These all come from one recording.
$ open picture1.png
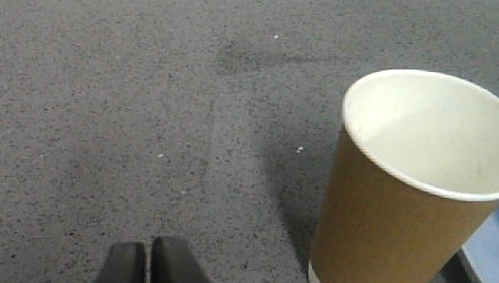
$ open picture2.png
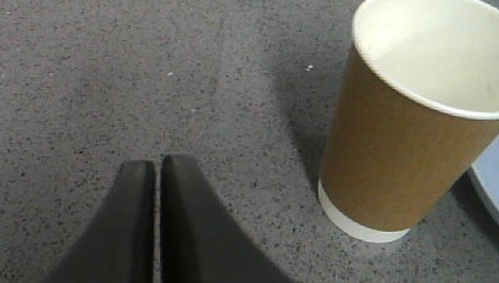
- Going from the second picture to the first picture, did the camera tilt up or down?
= up
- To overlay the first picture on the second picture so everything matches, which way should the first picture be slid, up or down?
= up
